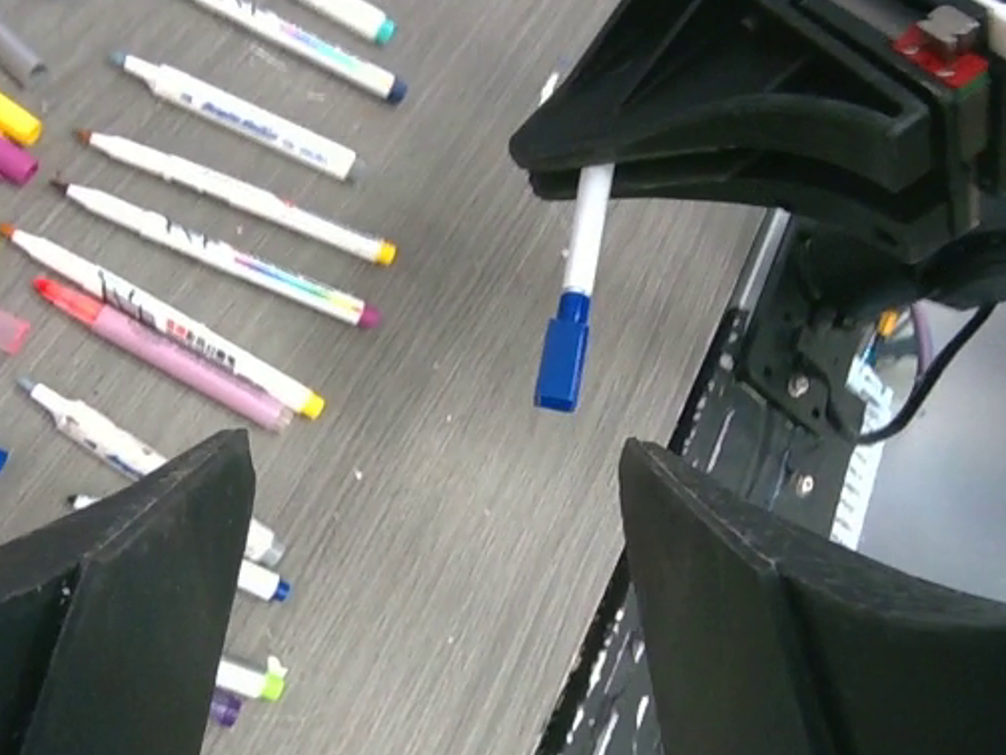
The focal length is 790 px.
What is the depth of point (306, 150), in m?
0.339
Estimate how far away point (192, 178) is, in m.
0.313
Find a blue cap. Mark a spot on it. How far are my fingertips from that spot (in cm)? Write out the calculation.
Where the fingertips would meet: pixel (434, 451), depth ≈ 14.9 cm
Blue cap: pixel (561, 364), depth ≈ 21.8 cm
Ahead = object depth − fingertip depth = 21.8 − 14.9 = 6.9 cm
Right of the fingertips ≈ 3.4 cm
Down from the fingertips ≈ -1.6 cm
Distance = √(ahead² + right² + down²) = √(6.9² + 3.4² + (-1.6)²) = 7.9 cm
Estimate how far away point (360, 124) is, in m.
0.363
